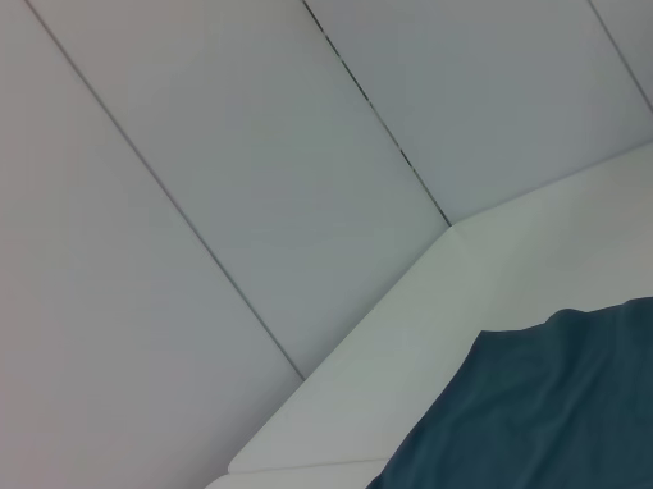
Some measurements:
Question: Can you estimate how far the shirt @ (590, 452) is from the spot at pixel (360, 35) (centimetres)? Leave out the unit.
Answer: 83.1

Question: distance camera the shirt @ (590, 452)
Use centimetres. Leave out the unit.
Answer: 49.8

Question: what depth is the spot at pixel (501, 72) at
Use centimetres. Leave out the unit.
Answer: 108.1

